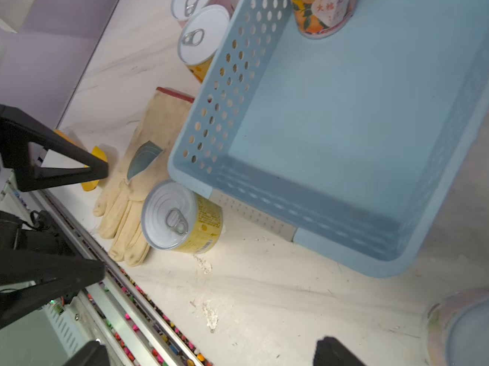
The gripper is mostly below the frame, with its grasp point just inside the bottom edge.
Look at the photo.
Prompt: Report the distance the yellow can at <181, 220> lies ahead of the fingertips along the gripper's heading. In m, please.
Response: about 0.169 metres

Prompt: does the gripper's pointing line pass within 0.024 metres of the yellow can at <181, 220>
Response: no

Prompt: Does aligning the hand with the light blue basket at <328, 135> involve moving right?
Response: yes

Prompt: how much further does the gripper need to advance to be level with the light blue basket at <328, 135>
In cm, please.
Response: about 20.8 centimetres

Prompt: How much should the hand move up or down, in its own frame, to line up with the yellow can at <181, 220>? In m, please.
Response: down 0.039 metres

